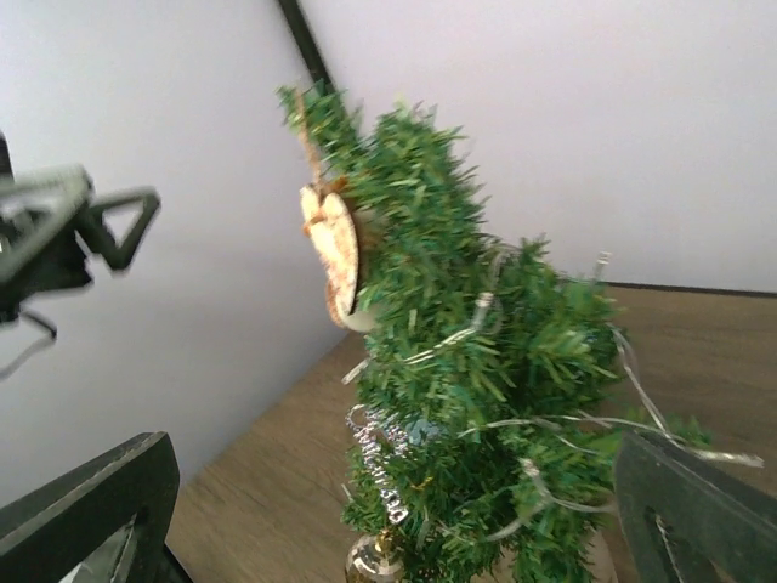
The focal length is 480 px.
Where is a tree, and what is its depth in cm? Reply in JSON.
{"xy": [492, 406], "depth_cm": 22.7}
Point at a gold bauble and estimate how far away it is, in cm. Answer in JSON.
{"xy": [373, 561], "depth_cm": 27.6}
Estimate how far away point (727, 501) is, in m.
0.065
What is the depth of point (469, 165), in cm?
86.1
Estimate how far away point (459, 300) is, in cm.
24.3
